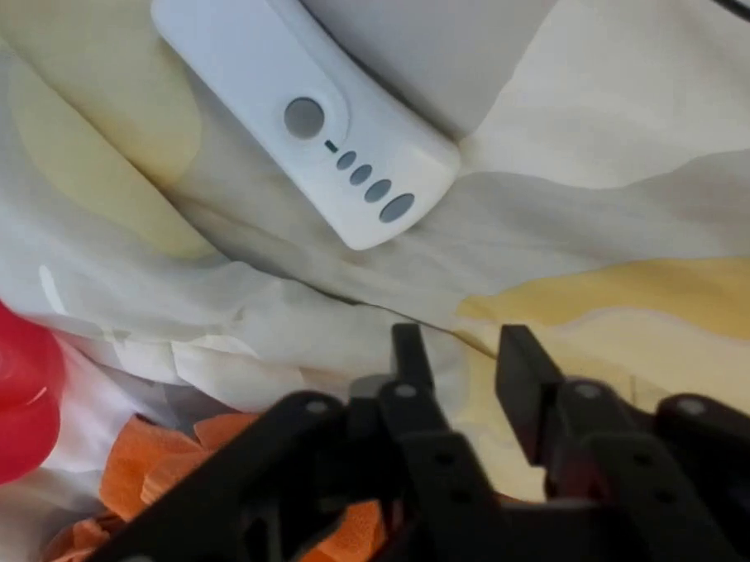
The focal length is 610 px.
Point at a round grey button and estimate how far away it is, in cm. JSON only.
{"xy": [303, 114], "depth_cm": 22.8}
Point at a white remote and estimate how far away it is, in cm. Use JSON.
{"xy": [362, 155], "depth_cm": 23.5}
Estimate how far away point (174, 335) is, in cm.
28.8
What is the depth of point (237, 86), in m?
0.227
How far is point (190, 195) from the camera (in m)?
0.268
